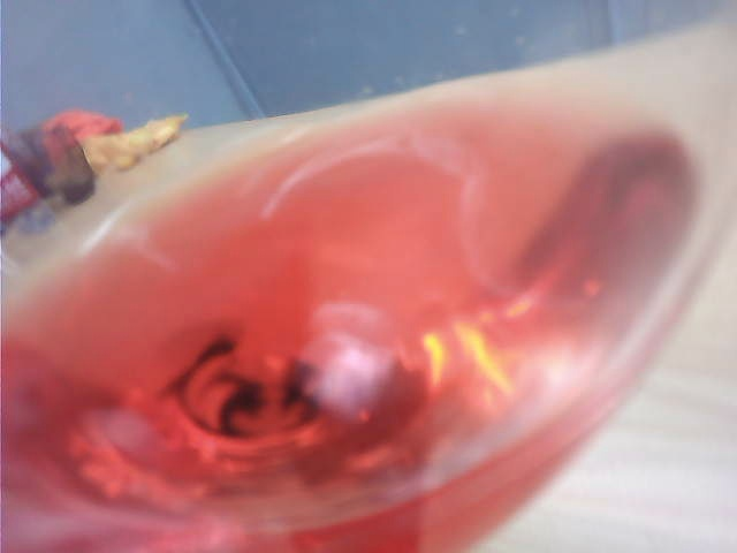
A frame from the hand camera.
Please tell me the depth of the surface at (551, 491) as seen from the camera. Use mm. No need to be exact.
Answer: 181
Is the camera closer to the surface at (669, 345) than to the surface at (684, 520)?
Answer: No
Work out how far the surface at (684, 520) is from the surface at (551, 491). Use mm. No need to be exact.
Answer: 40
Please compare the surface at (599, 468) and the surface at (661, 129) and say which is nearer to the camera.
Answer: surface at (599, 468)
